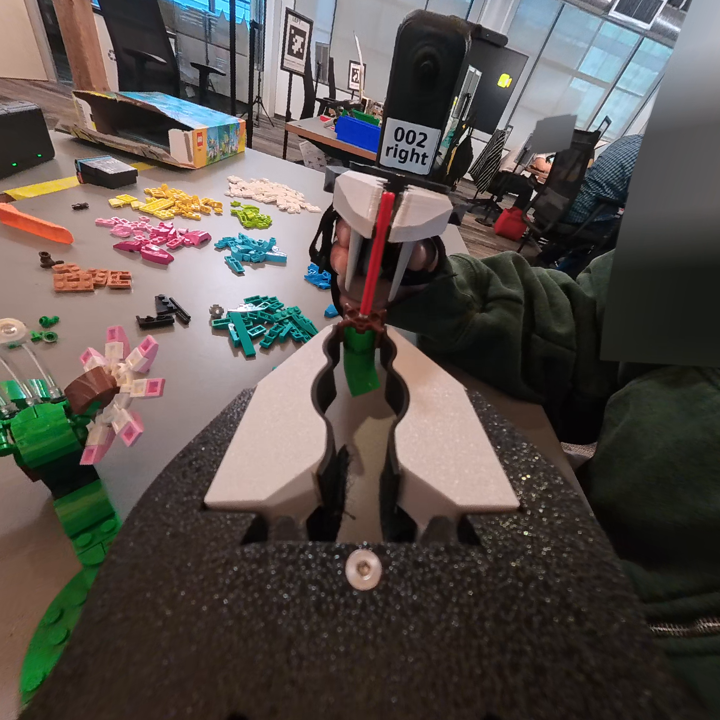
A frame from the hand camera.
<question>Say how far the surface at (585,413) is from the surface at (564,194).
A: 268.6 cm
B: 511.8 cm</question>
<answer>A</answer>
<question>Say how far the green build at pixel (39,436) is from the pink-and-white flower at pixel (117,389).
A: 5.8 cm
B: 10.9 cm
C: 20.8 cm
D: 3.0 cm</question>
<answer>D</answer>
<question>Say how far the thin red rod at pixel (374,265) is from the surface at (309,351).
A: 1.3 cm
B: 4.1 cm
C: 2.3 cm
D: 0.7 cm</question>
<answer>B</answer>
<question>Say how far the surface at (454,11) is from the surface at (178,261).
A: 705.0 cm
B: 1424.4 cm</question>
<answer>A</answer>
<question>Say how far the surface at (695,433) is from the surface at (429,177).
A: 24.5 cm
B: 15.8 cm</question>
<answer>A</answer>
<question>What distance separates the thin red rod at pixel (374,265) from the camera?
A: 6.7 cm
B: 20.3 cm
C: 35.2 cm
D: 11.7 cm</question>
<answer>D</answer>
